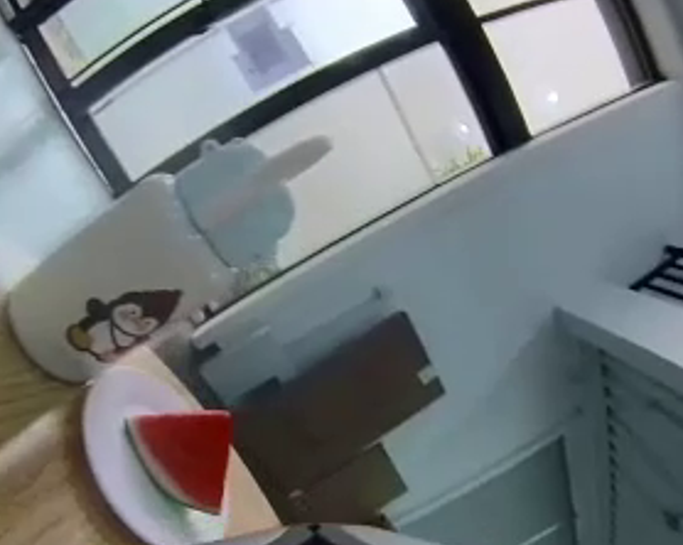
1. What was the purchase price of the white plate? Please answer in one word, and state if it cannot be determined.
Indeterminable
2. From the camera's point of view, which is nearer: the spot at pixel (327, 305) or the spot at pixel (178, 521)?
The spot at pixel (178, 521).
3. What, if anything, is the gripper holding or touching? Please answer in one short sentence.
The gripper does not appear to be holding or touching anything.
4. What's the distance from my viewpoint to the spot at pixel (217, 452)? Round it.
8 in.
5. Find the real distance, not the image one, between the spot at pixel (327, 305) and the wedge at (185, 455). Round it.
77 in.
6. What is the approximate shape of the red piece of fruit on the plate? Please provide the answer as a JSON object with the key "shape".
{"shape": "triangular"}
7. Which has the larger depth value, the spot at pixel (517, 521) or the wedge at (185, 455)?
The spot at pixel (517, 521).
